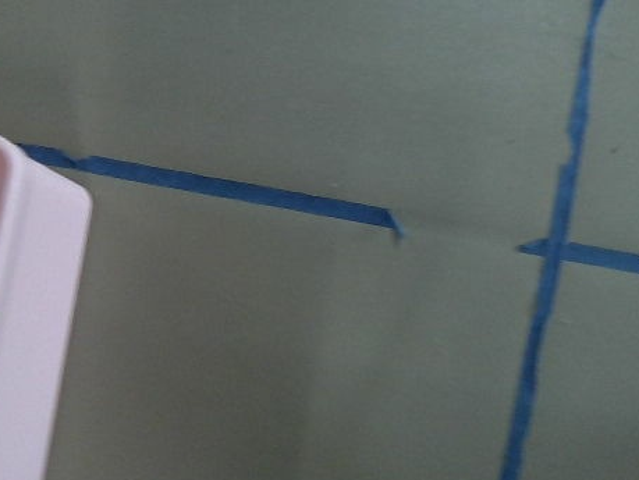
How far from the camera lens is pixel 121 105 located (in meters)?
0.355

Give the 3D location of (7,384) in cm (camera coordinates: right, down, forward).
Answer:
(-13.3, 6.2, 27.7)

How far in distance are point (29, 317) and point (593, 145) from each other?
296 millimetres

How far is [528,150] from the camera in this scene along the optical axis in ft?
1.141

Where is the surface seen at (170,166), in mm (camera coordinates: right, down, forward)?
(-82, -41, 353)

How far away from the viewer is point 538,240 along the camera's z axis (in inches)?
13.62

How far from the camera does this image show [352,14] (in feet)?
1.158

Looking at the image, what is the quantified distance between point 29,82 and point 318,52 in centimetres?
16.2

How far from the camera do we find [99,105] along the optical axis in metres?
0.356

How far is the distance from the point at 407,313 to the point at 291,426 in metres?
0.086

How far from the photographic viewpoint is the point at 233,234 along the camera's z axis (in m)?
0.351

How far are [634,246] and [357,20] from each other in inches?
7.62

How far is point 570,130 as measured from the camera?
347 millimetres

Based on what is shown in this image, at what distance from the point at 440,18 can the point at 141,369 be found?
25.2cm

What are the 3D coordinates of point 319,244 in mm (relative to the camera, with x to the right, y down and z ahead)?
(0, 2, 350)

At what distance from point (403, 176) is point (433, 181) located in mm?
17

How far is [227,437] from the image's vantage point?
34.9 centimetres

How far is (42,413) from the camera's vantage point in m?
0.331
